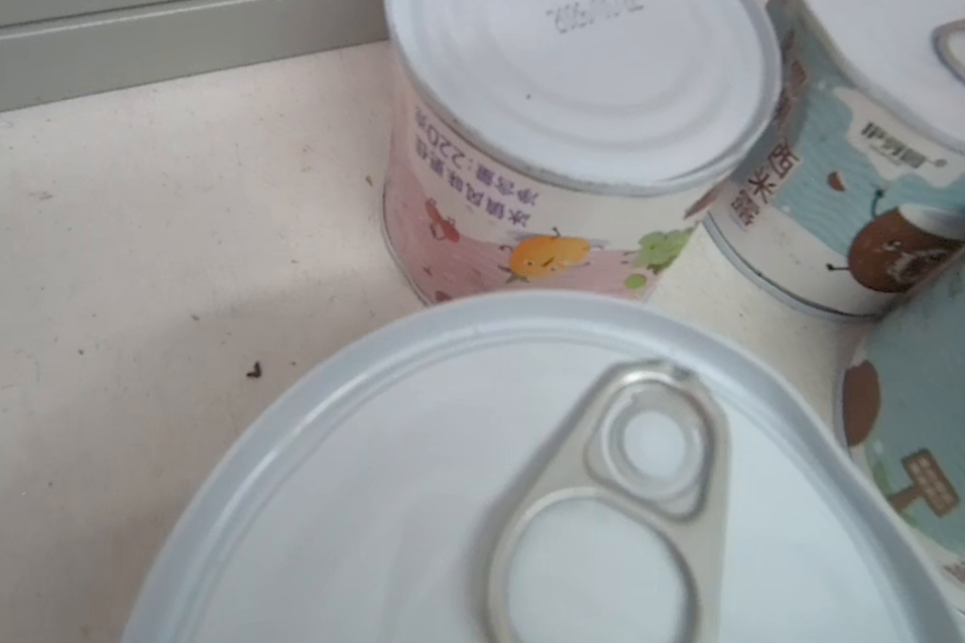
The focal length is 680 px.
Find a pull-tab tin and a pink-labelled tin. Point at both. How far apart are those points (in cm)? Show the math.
Pull-tab tin: at (593, 469), depth ≈ 8.3 cm
Pink-labelled tin: at (579, 32), depth ≈ 12.4 cm
Offset across the image ≈ 6.2 cm
Depth offset = 12.4 − 8.3 = 4.1 cm
Distance = √(offset across the image² + depth offset²) = √(6.2² + 4.1²) = 7.4 cm
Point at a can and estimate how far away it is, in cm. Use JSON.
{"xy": [949, 79], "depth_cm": 14.1}
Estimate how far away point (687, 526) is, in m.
0.082
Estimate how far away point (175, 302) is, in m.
0.146
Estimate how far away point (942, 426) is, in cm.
13.1
